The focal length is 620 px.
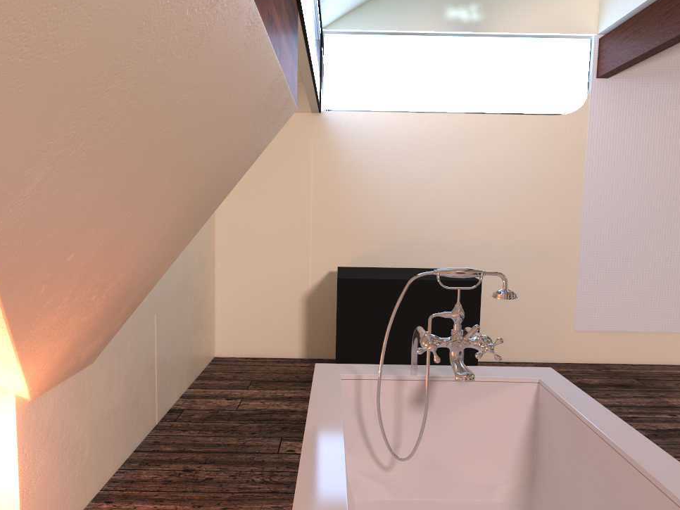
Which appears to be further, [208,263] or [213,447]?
[208,263]

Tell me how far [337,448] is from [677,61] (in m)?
4.65

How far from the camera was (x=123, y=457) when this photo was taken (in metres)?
2.85

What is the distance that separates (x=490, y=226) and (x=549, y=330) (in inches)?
37.7

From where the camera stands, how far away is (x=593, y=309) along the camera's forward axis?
192 inches

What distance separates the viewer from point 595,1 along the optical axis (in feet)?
15.6

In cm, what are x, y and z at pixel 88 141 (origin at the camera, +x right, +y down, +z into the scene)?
(-39, -18, 97)

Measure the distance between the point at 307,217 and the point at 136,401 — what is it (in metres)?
2.20

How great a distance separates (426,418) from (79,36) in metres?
1.37

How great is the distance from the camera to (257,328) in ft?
16.1

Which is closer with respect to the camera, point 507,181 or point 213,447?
point 213,447

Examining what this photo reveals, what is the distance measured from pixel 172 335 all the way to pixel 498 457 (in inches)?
89.3

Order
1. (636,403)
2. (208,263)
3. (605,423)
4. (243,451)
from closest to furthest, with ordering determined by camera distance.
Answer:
(605,423) < (243,451) < (636,403) < (208,263)

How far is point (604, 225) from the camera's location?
482cm

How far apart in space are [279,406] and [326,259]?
147 cm

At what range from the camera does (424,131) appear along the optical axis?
478 centimetres

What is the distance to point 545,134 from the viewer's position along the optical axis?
479 cm

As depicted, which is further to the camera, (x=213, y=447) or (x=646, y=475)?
(x=213, y=447)

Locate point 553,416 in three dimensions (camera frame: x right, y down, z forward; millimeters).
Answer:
(627, 475, 1814)

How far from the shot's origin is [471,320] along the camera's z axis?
3.76m

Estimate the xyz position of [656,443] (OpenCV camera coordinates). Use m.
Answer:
(1.64, 0.98, 3.21)

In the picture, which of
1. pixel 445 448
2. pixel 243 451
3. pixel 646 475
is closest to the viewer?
pixel 646 475

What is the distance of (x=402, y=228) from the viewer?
4.83 meters
